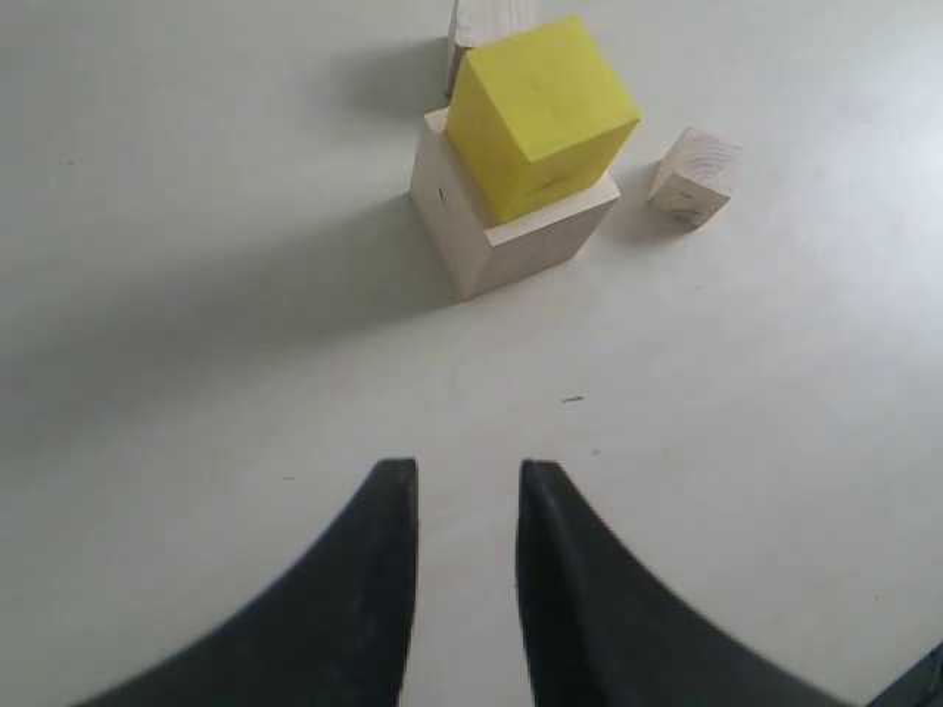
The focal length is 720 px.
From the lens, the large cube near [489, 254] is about 36.6 centimeters away.
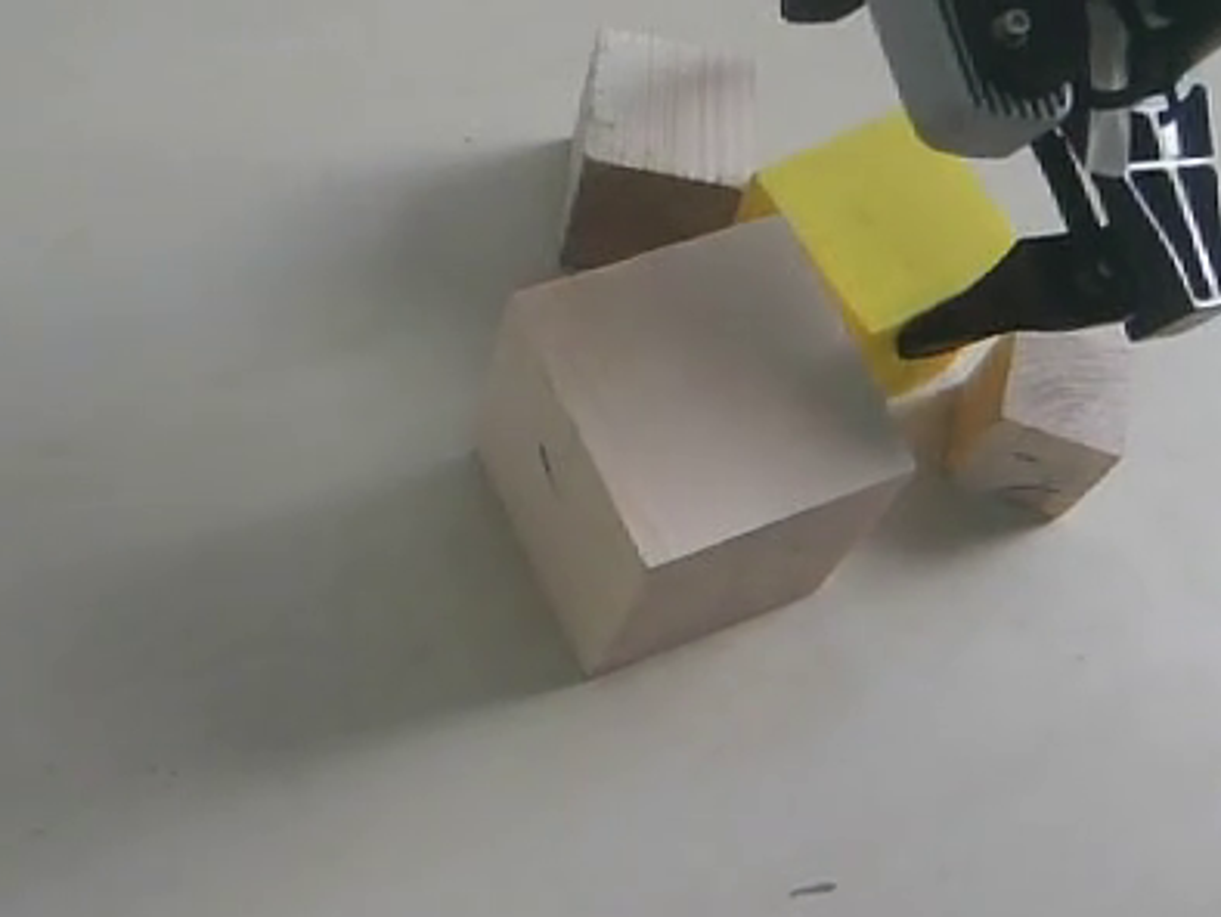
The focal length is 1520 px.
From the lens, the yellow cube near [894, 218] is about 43.2 centimeters away.
